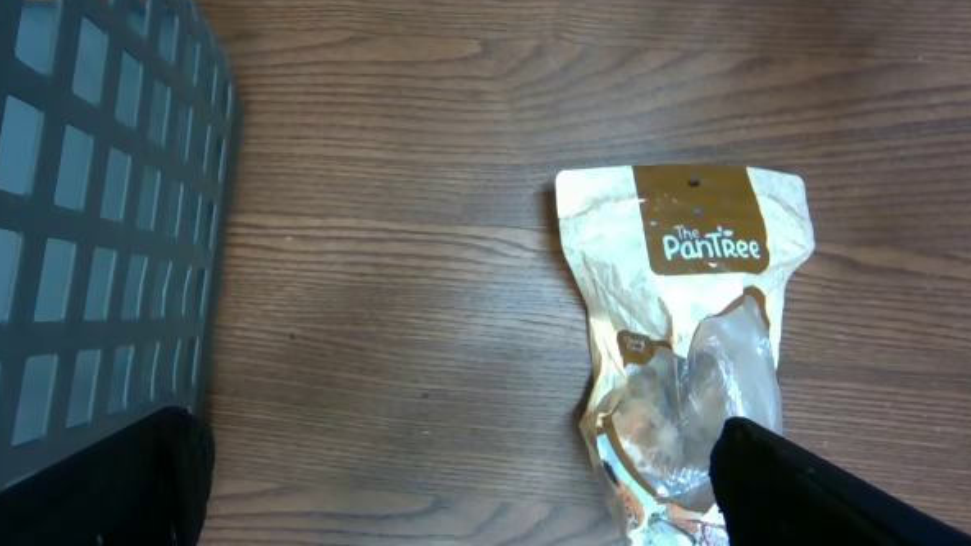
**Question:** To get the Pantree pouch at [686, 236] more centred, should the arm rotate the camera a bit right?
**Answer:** yes

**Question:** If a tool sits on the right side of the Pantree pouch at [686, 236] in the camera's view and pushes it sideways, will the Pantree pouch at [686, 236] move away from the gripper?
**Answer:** no

